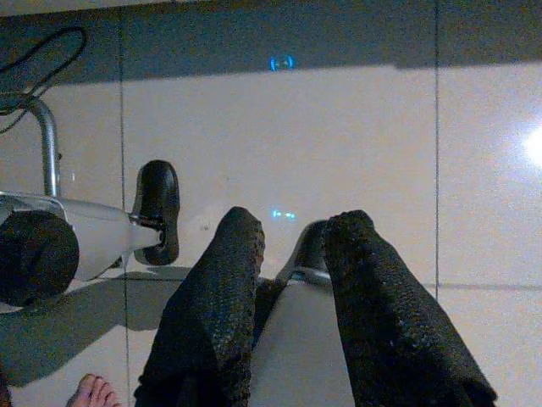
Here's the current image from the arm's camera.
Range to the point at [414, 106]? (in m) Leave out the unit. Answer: 0.569
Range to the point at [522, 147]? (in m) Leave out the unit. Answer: 0.547
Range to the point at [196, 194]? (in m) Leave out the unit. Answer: 0.623
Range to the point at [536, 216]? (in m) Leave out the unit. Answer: 0.545
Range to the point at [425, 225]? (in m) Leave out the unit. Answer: 0.566
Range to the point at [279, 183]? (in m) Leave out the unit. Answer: 0.598
